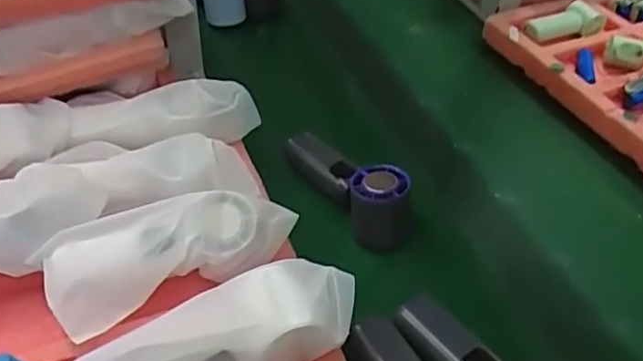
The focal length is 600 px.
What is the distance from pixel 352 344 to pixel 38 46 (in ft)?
1.257

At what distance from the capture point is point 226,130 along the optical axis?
0.554m

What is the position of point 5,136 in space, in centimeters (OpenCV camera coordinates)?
(-27.0, -3.8, 50.9)

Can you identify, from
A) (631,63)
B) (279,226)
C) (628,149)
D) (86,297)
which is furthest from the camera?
(631,63)

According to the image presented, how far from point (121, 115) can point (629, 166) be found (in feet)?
1.745

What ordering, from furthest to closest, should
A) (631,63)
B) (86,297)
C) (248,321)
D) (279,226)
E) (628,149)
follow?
(631,63) > (628,149) > (279,226) > (86,297) > (248,321)

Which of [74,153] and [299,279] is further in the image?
[74,153]

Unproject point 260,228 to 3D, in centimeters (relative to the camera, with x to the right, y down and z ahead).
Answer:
(-4.6, 3.6, 45.5)

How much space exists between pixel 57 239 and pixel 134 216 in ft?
0.186

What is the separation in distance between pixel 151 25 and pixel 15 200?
22.8 cm

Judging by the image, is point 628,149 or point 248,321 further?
point 628,149

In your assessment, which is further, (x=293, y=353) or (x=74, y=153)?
(x=74, y=153)

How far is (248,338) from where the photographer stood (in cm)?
38.5

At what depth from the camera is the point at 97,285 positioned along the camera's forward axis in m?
0.427

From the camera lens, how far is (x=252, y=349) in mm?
391

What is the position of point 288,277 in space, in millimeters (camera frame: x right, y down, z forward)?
(-23, 67, 416)

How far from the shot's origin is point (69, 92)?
1.902ft

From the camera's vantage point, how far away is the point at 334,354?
0.422 m

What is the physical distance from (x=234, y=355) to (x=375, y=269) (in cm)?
21.8

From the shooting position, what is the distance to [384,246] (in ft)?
1.857

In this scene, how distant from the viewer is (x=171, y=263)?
442mm

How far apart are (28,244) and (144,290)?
0.091 meters

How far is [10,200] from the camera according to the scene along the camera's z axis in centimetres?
44.0
